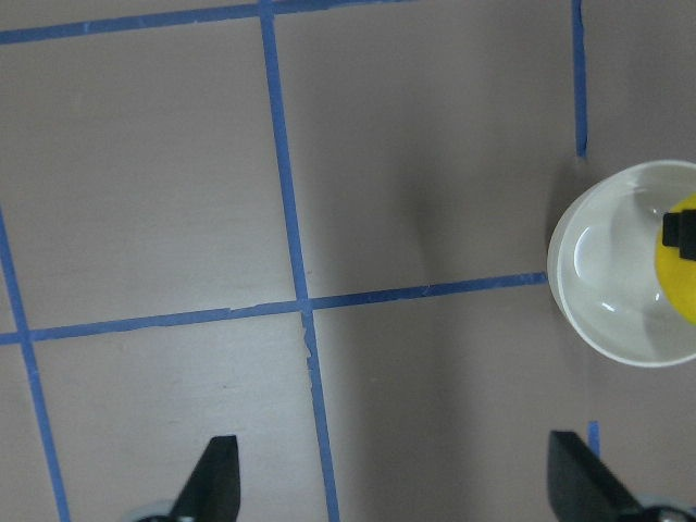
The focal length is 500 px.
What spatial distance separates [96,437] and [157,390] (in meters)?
0.07

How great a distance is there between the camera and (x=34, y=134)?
0.40 metres

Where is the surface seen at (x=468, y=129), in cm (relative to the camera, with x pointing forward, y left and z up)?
(40.9, -9.5, 10.8)

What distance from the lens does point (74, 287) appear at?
0.42m

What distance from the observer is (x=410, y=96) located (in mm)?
405

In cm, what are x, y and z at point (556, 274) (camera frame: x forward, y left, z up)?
(36.6, -14.9, -0.8)

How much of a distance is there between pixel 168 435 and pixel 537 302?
34.2cm

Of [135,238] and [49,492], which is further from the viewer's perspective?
[49,492]

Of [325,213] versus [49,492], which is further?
[49,492]

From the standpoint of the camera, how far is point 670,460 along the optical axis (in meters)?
0.46

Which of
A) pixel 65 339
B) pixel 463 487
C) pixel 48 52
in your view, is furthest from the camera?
pixel 463 487

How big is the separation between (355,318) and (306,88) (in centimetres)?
19.2

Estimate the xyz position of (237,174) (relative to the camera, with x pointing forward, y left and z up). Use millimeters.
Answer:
(411, 92, 72)

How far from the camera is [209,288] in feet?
1.39

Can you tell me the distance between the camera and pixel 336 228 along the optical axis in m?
0.42

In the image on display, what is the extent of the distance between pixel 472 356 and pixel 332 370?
0.401ft

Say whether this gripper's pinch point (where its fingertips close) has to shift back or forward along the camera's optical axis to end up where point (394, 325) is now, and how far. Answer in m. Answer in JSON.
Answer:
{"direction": "forward", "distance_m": 0.272}

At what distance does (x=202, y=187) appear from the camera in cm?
41.2

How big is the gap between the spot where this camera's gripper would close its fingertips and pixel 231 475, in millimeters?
51

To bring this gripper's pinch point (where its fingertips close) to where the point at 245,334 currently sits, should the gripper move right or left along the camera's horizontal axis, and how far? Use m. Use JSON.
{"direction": "left", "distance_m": 0.103}

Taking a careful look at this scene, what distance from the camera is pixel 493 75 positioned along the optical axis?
1.323 feet

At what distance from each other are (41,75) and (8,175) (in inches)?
3.35

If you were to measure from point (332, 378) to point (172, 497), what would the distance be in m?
0.18

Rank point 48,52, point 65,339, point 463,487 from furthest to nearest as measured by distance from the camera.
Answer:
point 463,487 → point 65,339 → point 48,52

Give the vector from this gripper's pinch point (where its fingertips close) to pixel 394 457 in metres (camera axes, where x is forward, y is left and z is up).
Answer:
(0.290, -0.026, -0.116)

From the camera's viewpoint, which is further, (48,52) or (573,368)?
(573,368)

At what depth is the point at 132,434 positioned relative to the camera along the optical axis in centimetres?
44.3
